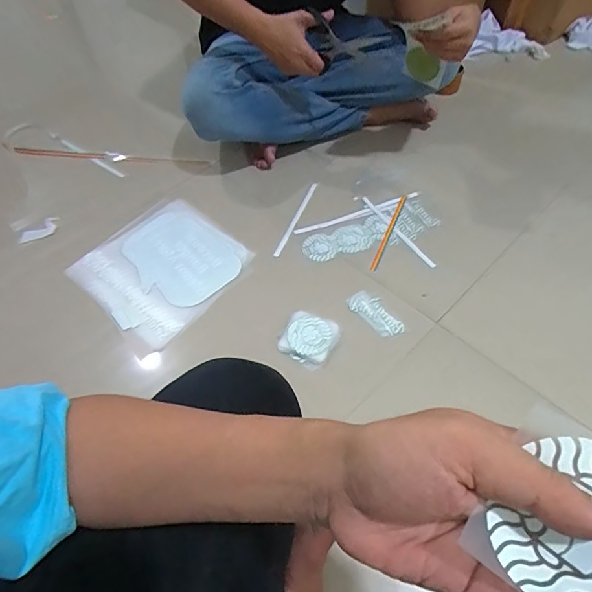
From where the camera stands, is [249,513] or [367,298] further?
[367,298]

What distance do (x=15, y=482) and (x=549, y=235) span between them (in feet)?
2.844

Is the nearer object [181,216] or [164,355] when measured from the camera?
[164,355]

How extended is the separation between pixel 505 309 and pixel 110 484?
641mm

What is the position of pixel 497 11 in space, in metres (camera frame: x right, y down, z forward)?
(0.563, -0.794, 1.211)

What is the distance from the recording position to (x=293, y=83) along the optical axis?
0.933 metres

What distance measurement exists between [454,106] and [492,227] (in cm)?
46.7

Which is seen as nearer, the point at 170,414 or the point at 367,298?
the point at 170,414

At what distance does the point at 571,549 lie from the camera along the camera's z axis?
0.580ft

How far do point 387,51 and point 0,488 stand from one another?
993 millimetres

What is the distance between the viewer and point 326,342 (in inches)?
27.06

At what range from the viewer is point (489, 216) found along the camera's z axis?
0.851 m

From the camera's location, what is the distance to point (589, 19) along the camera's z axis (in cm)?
125.2

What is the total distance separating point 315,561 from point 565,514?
0.351 meters

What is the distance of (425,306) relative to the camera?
0.737m

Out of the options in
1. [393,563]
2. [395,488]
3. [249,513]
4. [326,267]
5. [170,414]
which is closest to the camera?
[395,488]

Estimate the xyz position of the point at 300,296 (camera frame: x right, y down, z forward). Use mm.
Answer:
(7, 2, 750)

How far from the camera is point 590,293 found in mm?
714

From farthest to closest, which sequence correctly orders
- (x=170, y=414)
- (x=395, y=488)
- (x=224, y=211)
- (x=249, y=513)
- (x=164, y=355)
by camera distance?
(x=224, y=211)
(x=164, y=355)
(x=170, y=414)
(x=249, y=513)
(x=395, y=488)

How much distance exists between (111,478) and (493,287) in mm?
660

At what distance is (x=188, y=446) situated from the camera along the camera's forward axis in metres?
0.274

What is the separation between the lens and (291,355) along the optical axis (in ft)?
2.234

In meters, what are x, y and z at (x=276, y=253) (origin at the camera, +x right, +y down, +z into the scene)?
(-0.037, -0.080, 0.816)
